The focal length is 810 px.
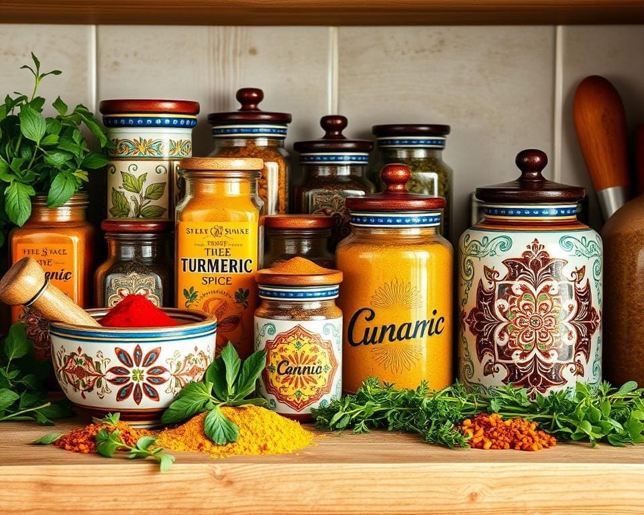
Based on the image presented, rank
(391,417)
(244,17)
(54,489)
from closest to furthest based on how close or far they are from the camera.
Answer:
(54,489) < (391,417) < (244,17)

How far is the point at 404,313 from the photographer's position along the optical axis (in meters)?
0.94

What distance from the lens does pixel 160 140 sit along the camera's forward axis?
1.05 meters

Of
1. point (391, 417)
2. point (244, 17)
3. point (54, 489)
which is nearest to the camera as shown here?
point (54, 489)

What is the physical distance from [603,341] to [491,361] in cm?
20

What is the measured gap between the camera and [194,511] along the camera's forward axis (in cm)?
76

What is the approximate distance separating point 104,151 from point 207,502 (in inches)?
20.9

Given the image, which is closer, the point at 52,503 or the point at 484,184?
the point at 52,503

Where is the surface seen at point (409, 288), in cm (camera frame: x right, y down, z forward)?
(10, 4, 94)

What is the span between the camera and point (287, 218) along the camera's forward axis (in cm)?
98

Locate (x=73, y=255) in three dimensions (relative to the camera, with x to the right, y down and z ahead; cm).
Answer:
(-31, 0, 101)

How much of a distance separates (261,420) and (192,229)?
0.26 m

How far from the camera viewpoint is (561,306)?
0.93 meters

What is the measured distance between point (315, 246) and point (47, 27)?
53cm

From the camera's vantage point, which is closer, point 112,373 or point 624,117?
point 112,373

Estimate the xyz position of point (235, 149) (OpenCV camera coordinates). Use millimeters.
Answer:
(-116, -143, 1076)

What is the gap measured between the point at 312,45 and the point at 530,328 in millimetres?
534

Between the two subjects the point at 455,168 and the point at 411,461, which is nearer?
the point at 411,461

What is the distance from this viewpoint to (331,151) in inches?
42.7

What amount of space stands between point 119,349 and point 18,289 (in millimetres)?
122

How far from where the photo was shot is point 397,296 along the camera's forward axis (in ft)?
3.09

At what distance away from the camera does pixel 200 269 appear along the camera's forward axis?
97cm

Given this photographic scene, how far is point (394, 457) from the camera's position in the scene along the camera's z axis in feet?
2.60
